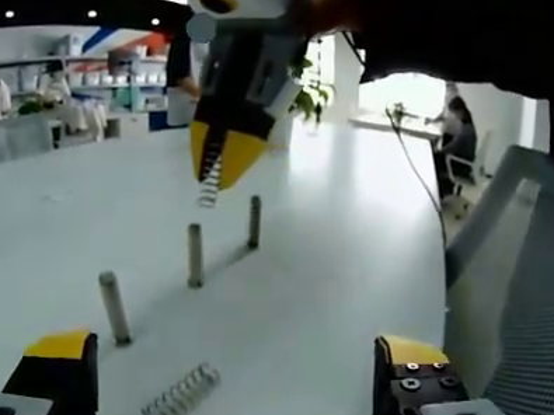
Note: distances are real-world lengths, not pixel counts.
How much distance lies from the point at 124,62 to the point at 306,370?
4.792m

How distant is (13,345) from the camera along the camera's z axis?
13.9cm

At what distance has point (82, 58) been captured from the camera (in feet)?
11.179

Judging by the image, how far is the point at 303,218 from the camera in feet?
1.404

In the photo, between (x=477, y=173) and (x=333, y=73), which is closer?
(x=477, y=173)

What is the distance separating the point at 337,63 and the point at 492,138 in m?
2.764

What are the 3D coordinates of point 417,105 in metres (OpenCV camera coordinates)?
(1.901, -1.322, 3.494)

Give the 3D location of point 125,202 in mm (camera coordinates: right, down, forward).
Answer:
(-242, -7, 434)

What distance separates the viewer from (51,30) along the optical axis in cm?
298.1

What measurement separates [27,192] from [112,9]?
4894 mm

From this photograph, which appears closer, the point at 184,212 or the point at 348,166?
the point at 184,212

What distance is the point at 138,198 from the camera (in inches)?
18.08

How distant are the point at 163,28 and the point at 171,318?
5.666 m

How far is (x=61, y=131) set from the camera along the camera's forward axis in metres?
2.151

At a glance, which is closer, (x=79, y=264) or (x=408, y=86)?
(x=79, y=264)

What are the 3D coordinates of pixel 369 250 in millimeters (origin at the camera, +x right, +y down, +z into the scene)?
(113, 52, 349)

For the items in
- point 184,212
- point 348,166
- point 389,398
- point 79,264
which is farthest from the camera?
point 348,166

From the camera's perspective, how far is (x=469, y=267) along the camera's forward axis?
0.924 ft

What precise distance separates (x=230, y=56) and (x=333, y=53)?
5017mm

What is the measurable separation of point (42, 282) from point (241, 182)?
410 mm

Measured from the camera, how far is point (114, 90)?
380.0 centimetres

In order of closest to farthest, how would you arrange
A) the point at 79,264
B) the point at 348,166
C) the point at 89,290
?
the point at 89,290 → the point at 79,264 → the point at 348,166

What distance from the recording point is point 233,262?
0.302 meters
